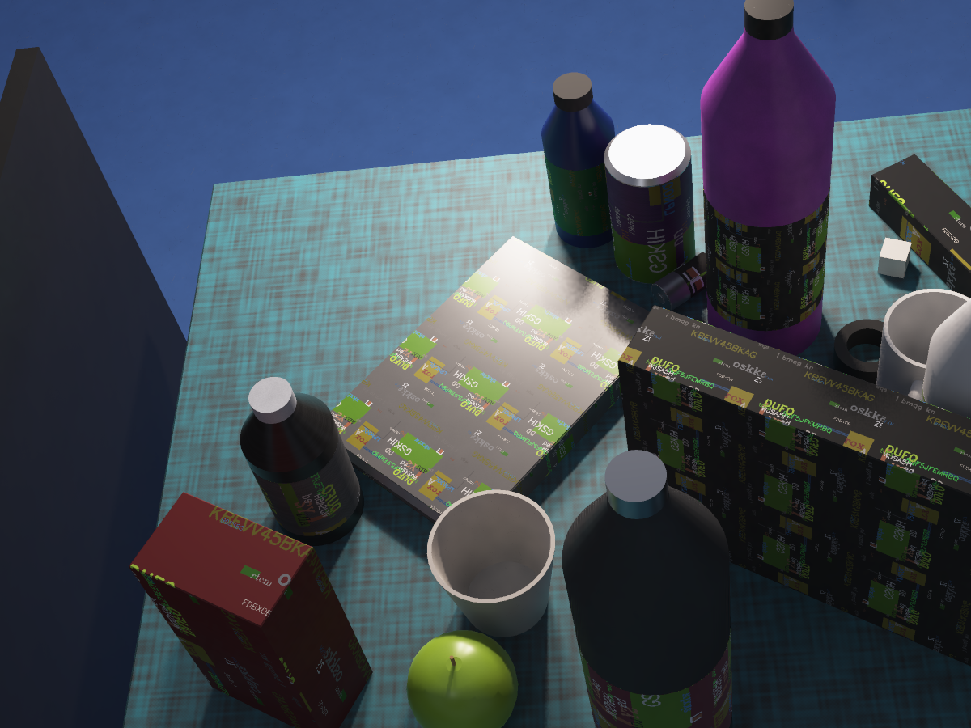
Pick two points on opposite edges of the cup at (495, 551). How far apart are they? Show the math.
True size ≈ 9.6 cm
Opposite edges: (455, 502), (544, 612)
Size in pixels = √((544 − 455)² + (612 − 502)²) = 141 px
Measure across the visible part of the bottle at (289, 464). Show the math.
True size ≈ 6.4 cm
Opposite edges: (257, 481), (341, 439)
Size in pixels = √((341 − 257)² + (481 − 439)²) = 94 px
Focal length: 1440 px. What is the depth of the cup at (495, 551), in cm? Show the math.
Depth = focal length × true size / size in pixels = 1440 × 9.6 / 141 = 98.0 cm
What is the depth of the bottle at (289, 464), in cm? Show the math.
Depth = focal length × true size / size in pixels = 1440 × 6.4 / 94 = 98.0 cm
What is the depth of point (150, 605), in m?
1.057
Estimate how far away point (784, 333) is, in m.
1.081
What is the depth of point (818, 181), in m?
0.969
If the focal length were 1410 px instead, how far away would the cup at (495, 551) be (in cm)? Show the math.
Depth = focal length × true size / size in pixels = 1410 × 9.6 / 141 = 96.0 cm
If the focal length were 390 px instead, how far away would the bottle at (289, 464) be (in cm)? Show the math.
Depth = focal length × true size / size in pixels = 390 × 6.4 / 94 = 26.6 cm
